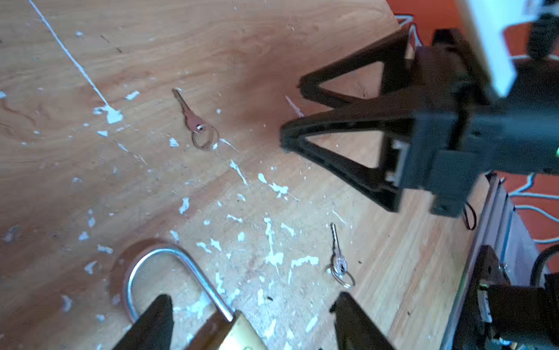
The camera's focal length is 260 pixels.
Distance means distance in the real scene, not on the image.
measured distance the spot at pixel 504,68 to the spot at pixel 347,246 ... 187 millimeters
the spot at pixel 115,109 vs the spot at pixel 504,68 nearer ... the spot at pixel 504,68
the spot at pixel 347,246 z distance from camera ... 273 millimeters
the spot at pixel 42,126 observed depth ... 141 millimeters
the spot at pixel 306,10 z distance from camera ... 340 millimeters
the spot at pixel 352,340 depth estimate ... 79 millimeters
